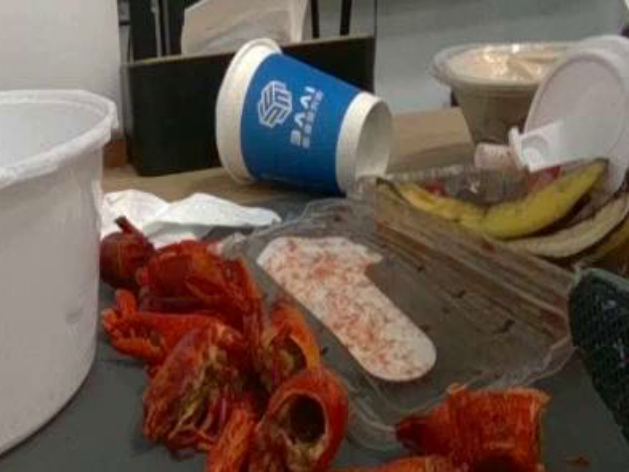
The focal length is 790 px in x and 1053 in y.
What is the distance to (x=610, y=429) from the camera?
0.970 feet

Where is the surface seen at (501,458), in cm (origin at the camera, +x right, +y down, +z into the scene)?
(5.8, 5.3, 25.8)

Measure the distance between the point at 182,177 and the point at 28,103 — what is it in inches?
11.59

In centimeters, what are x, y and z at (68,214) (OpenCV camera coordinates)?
(-9.5, -0.6, 29.0)

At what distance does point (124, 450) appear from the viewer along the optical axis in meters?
0.292

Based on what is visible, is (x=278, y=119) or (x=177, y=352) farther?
(x=278, y=119)

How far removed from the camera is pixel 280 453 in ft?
0.889

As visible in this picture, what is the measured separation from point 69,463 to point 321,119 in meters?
0.342

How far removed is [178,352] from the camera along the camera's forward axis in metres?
0.310

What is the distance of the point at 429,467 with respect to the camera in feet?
0.862

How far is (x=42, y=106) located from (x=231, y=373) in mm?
176

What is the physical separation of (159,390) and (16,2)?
0.517 metres

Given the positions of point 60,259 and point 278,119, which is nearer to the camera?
point 60,259

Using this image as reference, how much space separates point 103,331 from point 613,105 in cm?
28.2

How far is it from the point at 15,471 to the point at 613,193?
312 millimetres

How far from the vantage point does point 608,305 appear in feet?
0.403

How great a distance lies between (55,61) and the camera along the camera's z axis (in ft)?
2.428

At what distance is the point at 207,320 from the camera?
342 mm

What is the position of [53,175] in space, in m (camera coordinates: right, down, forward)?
(-0.095, -0.016, 0.275)

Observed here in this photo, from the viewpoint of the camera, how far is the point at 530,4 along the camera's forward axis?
3309 mm
